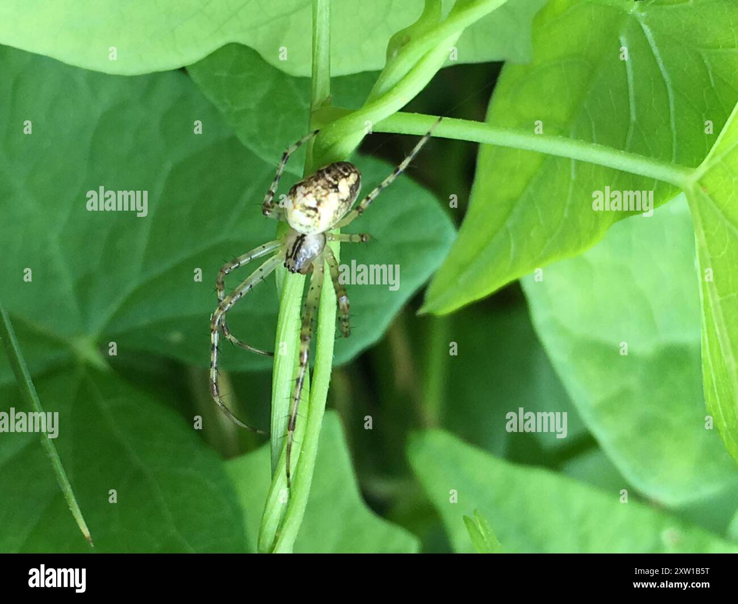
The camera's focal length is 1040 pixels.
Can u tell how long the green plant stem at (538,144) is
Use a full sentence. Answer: The span of the green plant stem at (538,144) along its longest direction is 17 millimeters.
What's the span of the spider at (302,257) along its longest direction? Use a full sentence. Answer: From one end to the other, the spider at (302,257) is roughly 22 millimeters.
